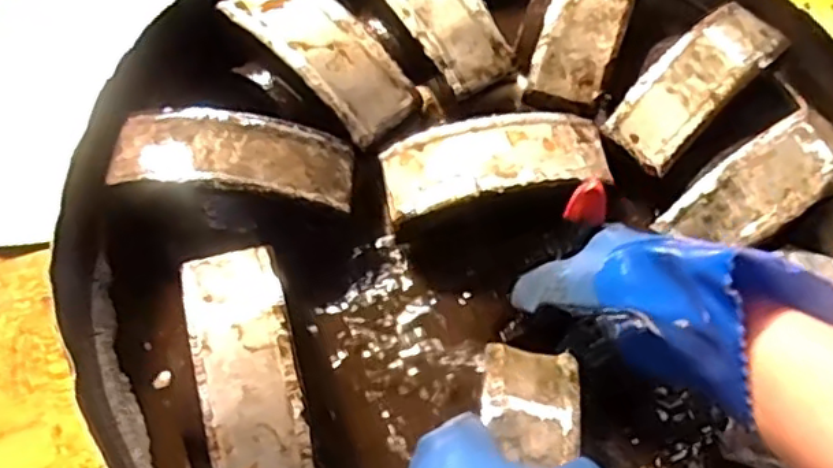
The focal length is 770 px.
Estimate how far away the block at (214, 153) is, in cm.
53.5
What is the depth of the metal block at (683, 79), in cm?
57.1
